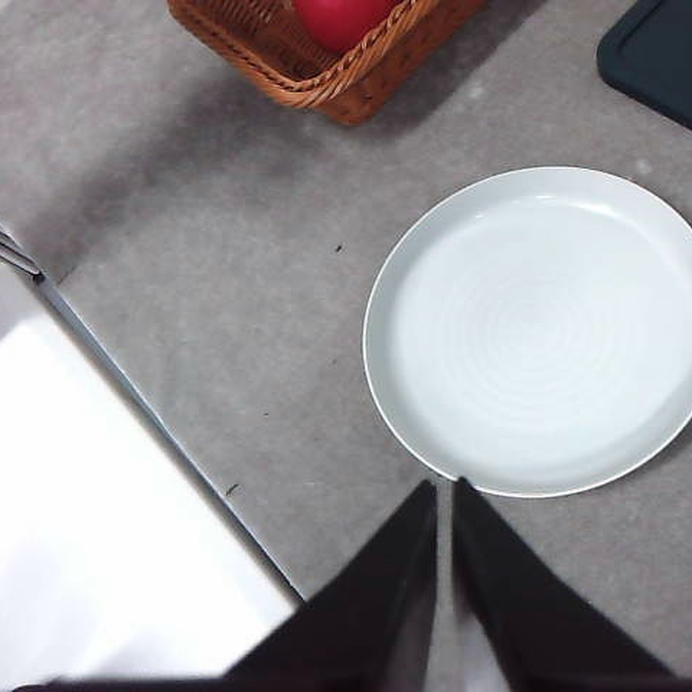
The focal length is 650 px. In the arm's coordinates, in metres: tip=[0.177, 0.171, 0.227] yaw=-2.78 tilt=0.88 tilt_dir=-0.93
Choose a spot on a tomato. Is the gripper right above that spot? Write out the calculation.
Tomato: at (338, 25)
Spot straight below the gripper: (579, 599)
Offset right in the image ≈ -0.119 m
Offset up in the image ≈ 0.350 m
Image right, in the arm's axes = (cos(yaw), sin(yaw)) = (cos(-2.78), sin(-2.78)) = (-0.935, -0.354)
Image up, in the arm's axes = (-sin(yaw), cos(yaw)) = (0.354, -0.935)
Move = offset right × image right + offset up × image up = -0.119 × (-0.935, -0.354) + 0.350 × (0.354, -0.935) = (0.235, -0.285) m
Goal = tip + move = (0.177, 0.171) + (0.235, -0.285) = (0.412, -0.114) m
Length of the move = √(0.235² + (-0.285)²) = 0.369 m
Lined up (within 0.02 m)? 0.369 ≥ 0.02, so no
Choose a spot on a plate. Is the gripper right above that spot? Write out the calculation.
Plate: at (542, 332)
Spot straight below the gripper: (579, 599)
Offset right in the image ≈ -0.006 m
Offset up in the image ≈ 0.133 m
Image right, in the arm's axes = (cos(yaw), sin(yaw)) = (cos(-2.78), sin(-2.78)) = (-0.935, -0.354)
Image up, in the arm's axes = (-sin(yaw), cos(yaw)) = (0.354, -0.935)
Move = offset right × image right + offset up × image up = -0.006 × (-0.935, -0.354) + 0.133 × (0.354, -0.935) = (0.053, -0.122) m
Goal = tip + move = (0.177, 0.171) + (0.053, -0.122) = (0.230, 0.049) m
Length of the move = √(0.053² + (-0.122)²) = 0.133 m
Lined up (within 0.02 m)? 0.133 ≥ 0.02, so no
